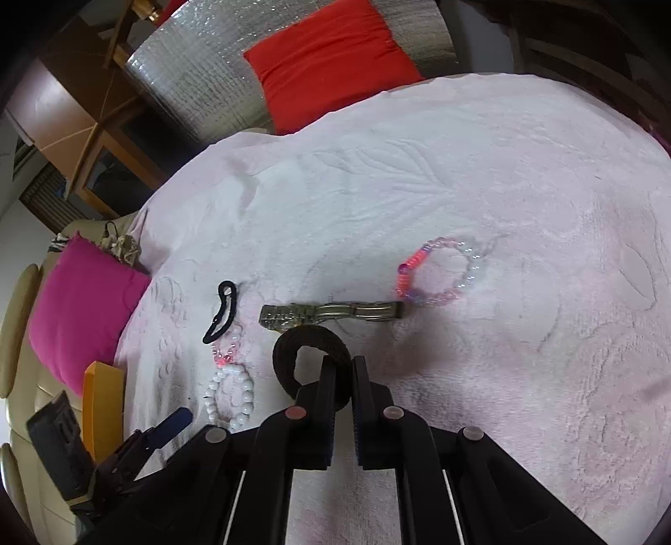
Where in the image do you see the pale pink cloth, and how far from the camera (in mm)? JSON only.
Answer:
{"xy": [524, 377], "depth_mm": 109}

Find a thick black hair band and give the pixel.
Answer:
(289, 348)

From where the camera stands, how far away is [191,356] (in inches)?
10.11

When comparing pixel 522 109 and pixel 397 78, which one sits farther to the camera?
pixel 397 78

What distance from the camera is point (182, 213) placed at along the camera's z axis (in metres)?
0.478

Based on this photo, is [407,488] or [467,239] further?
[467,239]

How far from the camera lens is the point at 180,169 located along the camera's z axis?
0.547 m

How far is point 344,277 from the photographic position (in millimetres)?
192

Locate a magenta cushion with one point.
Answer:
(80, 310)

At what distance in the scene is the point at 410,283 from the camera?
160mm

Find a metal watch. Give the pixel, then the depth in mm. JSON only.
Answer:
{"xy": [331, 312], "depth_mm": 181}

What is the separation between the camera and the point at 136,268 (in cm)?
55.7

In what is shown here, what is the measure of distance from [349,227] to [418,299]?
0.321ft

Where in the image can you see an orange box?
(103,407)

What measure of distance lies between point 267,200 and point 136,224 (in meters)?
0.516

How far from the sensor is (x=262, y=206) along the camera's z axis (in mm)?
328

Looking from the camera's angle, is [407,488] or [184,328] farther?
[184,328]

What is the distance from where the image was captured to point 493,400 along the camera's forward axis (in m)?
0.112

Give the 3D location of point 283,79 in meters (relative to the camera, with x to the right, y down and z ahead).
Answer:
(-0.150, -0.578, 0.497)

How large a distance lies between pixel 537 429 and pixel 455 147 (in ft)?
0.826

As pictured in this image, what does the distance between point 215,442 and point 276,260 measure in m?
0.202

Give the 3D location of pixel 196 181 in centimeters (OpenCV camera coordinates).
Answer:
(-31.5, -25.0, 46.5)
